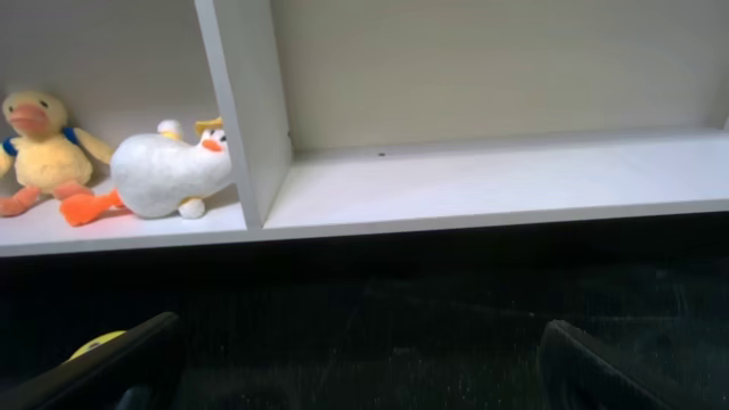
**To wedge a folded napkin into the gap between the white divider at (236, 22) and the yellow plush duck at (47, 154), which side of the white divider at (236, 22) should it go against, from the camera's view: left or right? Return JSON.**
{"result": "left"}

**Gripper's leading side when heading for the white plush duck at (168, 172), camera view: left or right? Return JSON.**
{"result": "left"}

**Mirror this picture across its horizontal midline: is the white divider at (236, 22) now right or left of centre? Return JSON.**
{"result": "left"}

**If this photo were rotated 180 degrees, would the white plush duck at (168, 172) end up right of centre? Return JSON.**
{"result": "yes"}

